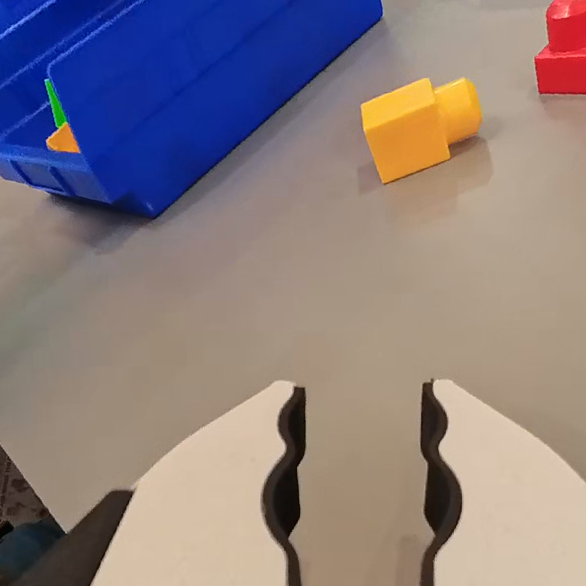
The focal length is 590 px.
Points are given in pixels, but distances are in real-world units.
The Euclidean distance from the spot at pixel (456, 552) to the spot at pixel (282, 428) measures 4.3 cm.
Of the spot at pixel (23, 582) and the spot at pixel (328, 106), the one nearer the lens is the spot at pixel (23, 582).
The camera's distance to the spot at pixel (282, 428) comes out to 10.8 cm.
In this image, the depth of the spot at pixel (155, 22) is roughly 40.9 cm.
